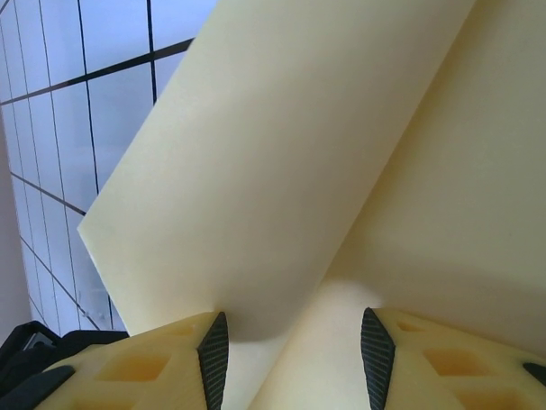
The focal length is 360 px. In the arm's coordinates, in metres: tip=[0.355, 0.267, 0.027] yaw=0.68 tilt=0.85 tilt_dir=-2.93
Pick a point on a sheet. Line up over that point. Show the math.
Sheet: pixel (297, 158)
Going straight down, the gripper lands at: (336, 308)
Gap right in the image ~ -0.001 m
Gap up in the image ~ 0.045 m
Image right, in the arm's axes = (cos(yaw), sin(yaw)) = (cos(0.68), sin(0.68)) = (0.778, 0.629)
Image up, in the arm's axes = (-sin(yaw), cos(yaw)) = (-0.629, 0.778)
Move = gap right * image right + gap up * image up = -0.001 * (0.778, 0.629) + 0.045 * (-0.629, 0.778) = (-0.029, 0.034) m
New position = tip + move = (0.355, 0.267) + (-0.029, 0.034) = (0.326, 0.301) m
Distance to move = sqrt((-0.029)**2 + 0.034**2) = 0.045 m
Already lined up (within 0.02 m)? 0.045 >= 0.02, so no
